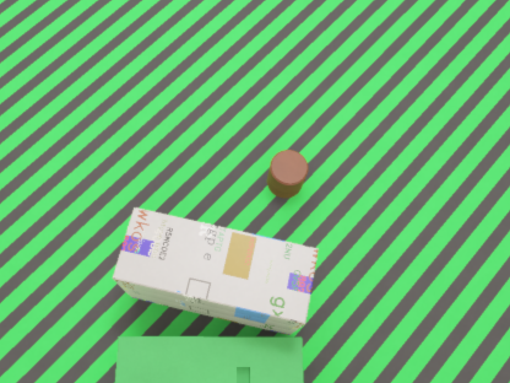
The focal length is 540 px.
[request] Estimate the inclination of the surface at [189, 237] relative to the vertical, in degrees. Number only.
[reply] 90
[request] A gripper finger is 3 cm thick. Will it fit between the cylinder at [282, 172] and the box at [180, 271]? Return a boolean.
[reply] True
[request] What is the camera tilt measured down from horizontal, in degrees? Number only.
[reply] 70
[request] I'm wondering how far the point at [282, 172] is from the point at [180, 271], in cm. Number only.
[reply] 12
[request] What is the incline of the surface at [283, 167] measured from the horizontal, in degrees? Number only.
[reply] 0
